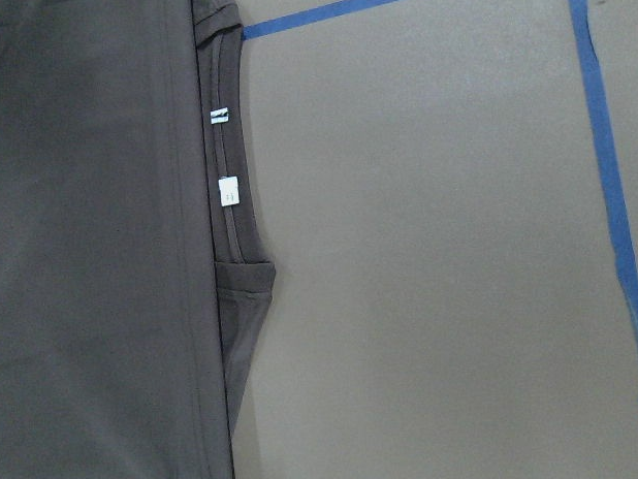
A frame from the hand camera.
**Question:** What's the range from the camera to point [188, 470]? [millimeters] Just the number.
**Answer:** 307

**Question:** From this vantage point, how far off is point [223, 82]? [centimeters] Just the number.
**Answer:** 33

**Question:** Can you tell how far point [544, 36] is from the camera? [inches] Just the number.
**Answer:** 11

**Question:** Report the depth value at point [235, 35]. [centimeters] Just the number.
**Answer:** 33

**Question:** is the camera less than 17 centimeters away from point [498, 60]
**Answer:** nope

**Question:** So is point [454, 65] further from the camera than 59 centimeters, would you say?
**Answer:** nope

